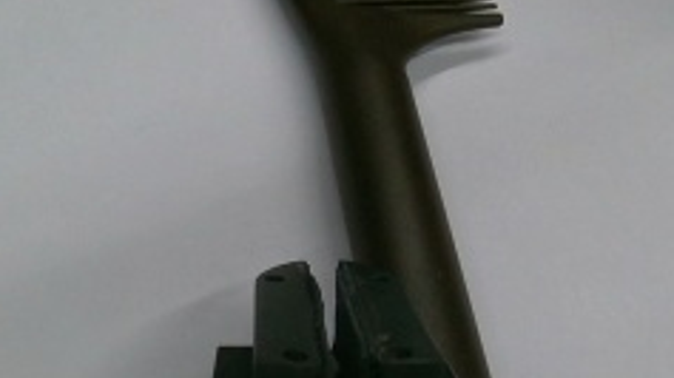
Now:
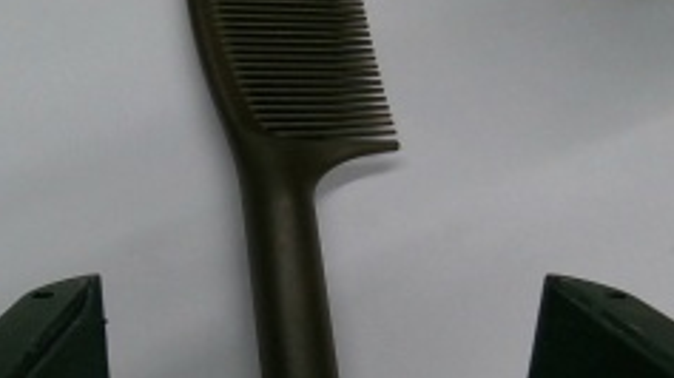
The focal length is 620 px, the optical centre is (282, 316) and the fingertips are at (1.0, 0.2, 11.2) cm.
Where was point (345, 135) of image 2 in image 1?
[438, 7]
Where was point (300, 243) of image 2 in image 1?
[394, 109]
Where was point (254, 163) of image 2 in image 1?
[332, 34]
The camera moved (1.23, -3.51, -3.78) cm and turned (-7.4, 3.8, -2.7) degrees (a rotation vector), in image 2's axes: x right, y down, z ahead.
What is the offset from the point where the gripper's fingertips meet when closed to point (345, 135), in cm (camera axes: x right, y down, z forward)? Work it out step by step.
Match in image 1: (438, 7)
Lens distortion: small
Corrected for the turn = (438, 7) rotated by (7.4, -3.8, 2.7) degrees = (422, -87)
Parallax in y = -87 - 135 = -222 px
Pixels from centre = -87 - 316 = -403 px
Depth = (focal length * move down - pixels from centre * move ahead) / parallax = (620 * (-3.51) - (-403) * (-3.78)) / (-222) = (-2176.2 - 1523.34) / (-222) = -3699.54 / (-222) = 16.7 cm
Right of the camera = (x - centre x) * depth / focal length = (345 - 282) * 16.7 / 620 = 1.7 cm
Down from the camera = (y - centre y) * depth / focal length = (135 - 316) * 16.7 / 620 = -4.9 cm
From the fingertips = (right, down, depth) - fingertips = (1.7, -4.9, 16.7) - (1.0, 0.2, 11.2) = (0.7, -5.1, 5.5) cm
Would closing now pinch that exact spot? no
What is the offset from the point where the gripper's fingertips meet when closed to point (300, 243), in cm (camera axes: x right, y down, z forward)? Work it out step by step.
Match in image 1: (394, 109)
Lens distortion: small
Corrected for the turn = (394, 109) rotated by (7.4, -3.8, 2.7) degrees = (369, 23)
Parallax in y = 23 - 243 = -220 px
Pixels from centre = 23 - 316 = -293 px
Depth = (focal length * move down - pixels from centre * move ahead) / parallax = (620 * (-3.51) - (-293) * (-3.78)) / (-220) = (-2176.2 - 1107.54) / (-220) = -3283.74 / (-220) = 14.9 cm
Right of the camera = (x - centre x) * depth / focal length = (300 - 282) * 14.9 / 620 = 0.4 cm
Down from the camera = (y - centre y) * depth / focal length = (243 - 316) * 14.9 / 620 = -1.8 cm
From the fingertips = (right, down, depth) - fingertips = (0.4, -1.8, 14.9) - (1.0, 0.2, 11.2) = (-0.6, -2.0, 3.7) cm
Would closing now pinch that exact spot? no
